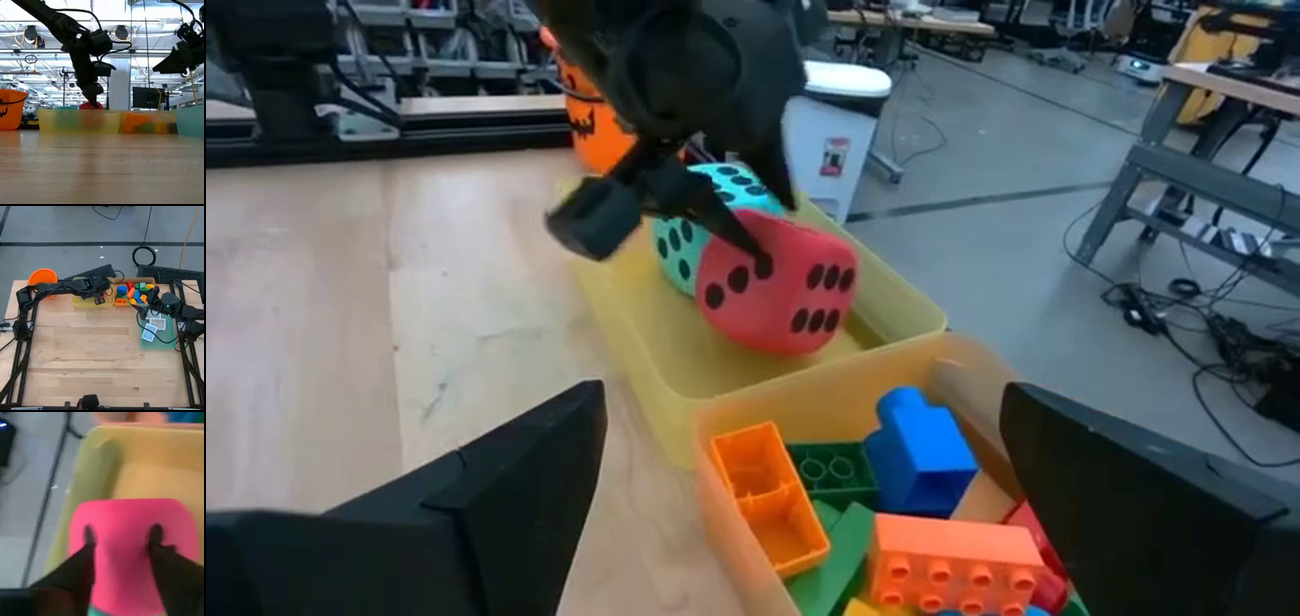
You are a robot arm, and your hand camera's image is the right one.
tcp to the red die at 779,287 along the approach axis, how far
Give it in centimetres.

About 21.6 centimetres

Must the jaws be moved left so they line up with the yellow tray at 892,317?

No

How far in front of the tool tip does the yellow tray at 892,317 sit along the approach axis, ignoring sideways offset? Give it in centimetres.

About 26.0 centimetres

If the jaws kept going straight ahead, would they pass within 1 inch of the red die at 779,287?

No

